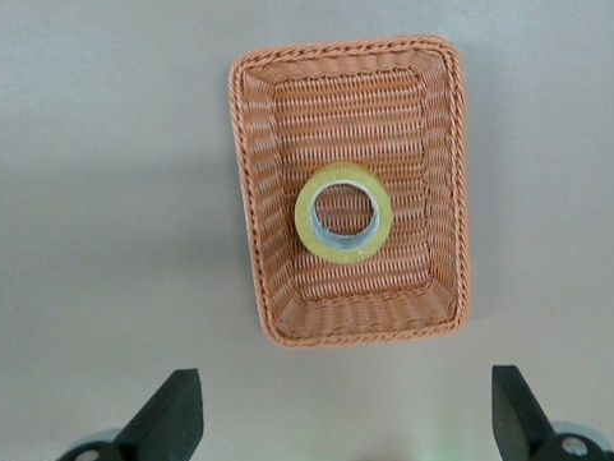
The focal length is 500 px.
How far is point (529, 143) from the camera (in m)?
0.592
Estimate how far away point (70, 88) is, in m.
0.573
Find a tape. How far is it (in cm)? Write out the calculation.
Location: (335, 248)
Opposite edges: (322, 256), (366, 168)
Size in the image = sqrt((366 - 322)^2 + (256 - 168)^2) = 98 px
Real size: about 11.6 cm
Depth = focal length * real size / size in the image = 500 * 11.6 / 98 = 59.2 cm
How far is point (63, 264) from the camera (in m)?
0.620
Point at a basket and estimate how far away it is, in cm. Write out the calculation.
Location: (374, 104)
Opposite edges: (342, 43), (368, 341)
Size in the image = sqrt((368 - 342)^2 + (341 - 43)^2) = 299 px
Real size: about 34.1 cm
Depth = focal length * real size / size in the image = 500 * 34.1 / 299 = 57.0 cm
